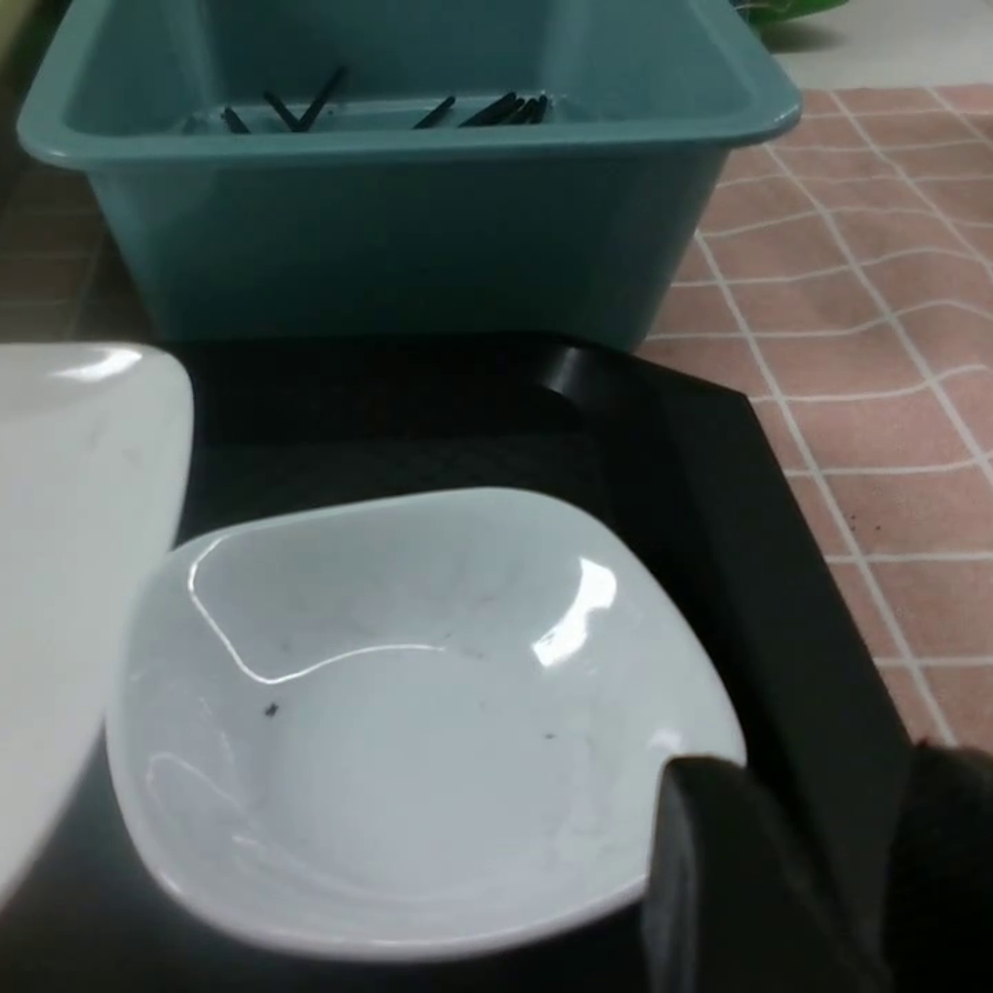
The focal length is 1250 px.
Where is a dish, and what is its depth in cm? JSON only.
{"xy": [418, 691], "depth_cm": 31.0}
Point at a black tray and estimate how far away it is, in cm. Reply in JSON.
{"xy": [338, 422], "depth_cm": 40.4}
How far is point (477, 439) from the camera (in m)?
0.395
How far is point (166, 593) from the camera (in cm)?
30.3
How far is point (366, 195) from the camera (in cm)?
36.9
